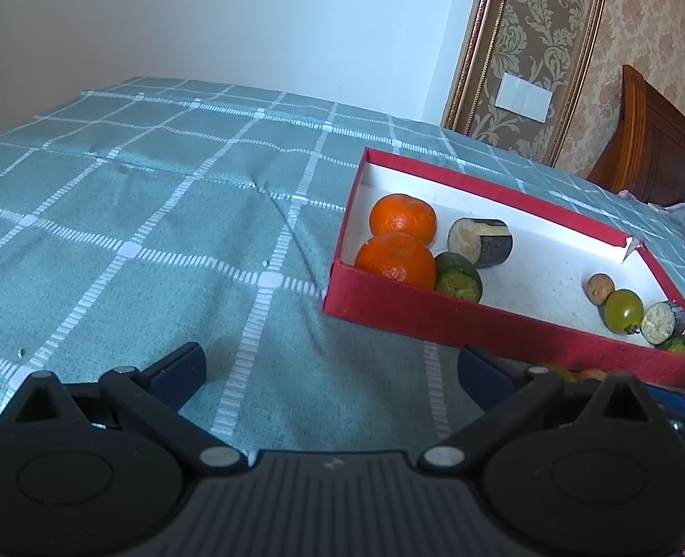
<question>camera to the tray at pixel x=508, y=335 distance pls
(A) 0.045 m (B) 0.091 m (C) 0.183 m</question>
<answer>(C)</answer>
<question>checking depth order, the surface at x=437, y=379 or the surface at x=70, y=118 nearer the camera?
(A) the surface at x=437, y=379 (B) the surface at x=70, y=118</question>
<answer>(A)</answer>
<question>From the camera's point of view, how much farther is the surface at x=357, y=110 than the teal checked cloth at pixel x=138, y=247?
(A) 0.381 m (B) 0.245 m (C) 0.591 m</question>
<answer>(A)</answer>
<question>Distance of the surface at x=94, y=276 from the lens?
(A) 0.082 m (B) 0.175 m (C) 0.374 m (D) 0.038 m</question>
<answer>(B)</answer>
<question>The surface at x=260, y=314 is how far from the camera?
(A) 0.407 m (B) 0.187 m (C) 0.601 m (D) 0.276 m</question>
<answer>(B)</answer>
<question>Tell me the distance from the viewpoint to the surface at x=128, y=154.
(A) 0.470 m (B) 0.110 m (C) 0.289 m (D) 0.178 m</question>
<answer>(C)</answer>
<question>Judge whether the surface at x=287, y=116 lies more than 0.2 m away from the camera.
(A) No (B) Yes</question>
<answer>(B)</answer>
